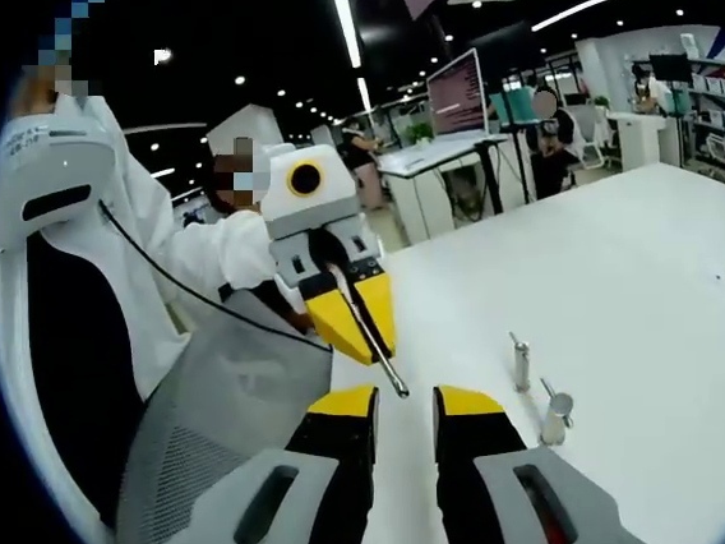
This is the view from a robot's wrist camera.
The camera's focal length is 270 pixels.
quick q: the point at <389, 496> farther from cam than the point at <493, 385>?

no

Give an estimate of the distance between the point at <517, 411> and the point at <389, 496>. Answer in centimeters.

14.1 centimeters

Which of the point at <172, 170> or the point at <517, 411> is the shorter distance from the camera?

the point at <517, 411>

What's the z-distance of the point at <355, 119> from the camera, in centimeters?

487.3 centimeters

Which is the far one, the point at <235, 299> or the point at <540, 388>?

the point at <235, 299>

